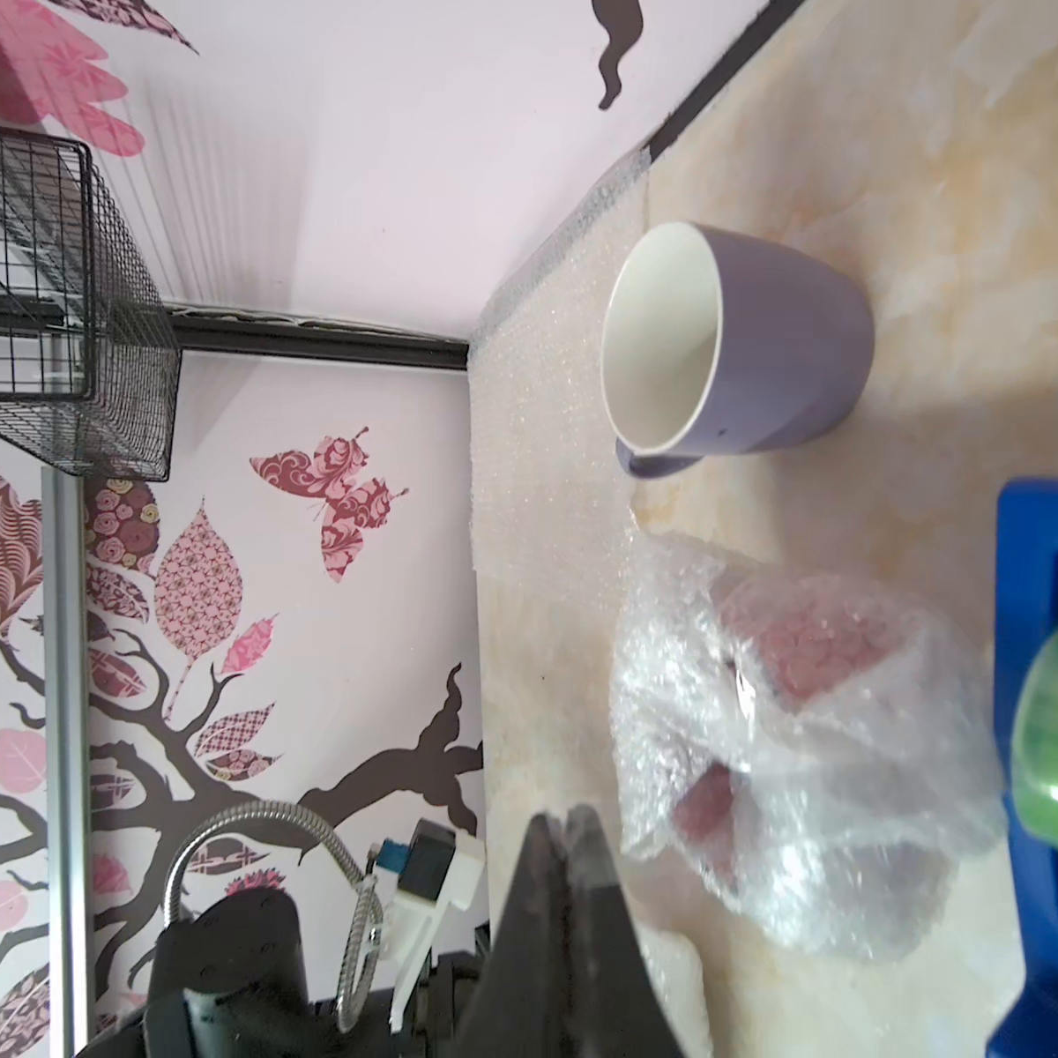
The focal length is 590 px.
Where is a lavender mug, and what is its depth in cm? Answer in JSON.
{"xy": [737, 350], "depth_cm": 20.8}
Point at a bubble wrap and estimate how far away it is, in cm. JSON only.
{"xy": [801, 707], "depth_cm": 16.4}
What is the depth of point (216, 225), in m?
0.528
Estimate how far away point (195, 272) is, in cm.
60.8
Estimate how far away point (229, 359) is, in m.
0.719
